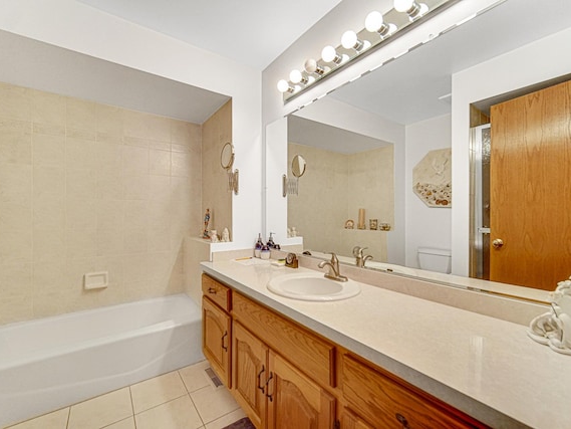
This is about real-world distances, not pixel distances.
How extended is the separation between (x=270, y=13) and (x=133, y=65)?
0.93 m

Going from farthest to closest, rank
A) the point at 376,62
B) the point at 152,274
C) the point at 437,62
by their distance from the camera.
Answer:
the point at 152,274 > the point at 376,62 > the point at 437,62

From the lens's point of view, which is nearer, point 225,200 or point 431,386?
point 431,386

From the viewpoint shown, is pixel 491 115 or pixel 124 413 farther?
pixel 124 413

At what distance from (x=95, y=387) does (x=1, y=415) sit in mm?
410

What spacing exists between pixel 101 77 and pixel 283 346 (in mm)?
2068

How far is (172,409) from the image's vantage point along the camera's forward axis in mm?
1546

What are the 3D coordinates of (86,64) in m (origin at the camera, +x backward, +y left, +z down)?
(-1.62, 1.25, -0.94)

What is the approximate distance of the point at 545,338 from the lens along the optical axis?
716mm

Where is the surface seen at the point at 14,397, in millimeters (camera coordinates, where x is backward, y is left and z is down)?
(-1411, 1491, 1004)

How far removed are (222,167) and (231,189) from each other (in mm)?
270

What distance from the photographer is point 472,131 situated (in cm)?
100

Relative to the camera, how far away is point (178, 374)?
1878mm

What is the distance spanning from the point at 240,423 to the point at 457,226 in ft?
4.98

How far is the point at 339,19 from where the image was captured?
1.52 metres

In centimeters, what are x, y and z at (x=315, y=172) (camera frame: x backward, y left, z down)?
(-174, -20, -28)

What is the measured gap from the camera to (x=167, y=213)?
2.50 metres

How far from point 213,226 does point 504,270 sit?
209 centimetres

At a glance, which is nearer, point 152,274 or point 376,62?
point 376,62

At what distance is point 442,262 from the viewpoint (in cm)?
110

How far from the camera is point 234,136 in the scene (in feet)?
6.77

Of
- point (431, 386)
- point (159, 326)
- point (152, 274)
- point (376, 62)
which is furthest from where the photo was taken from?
point (152, 274)

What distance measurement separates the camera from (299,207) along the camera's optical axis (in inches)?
72.4
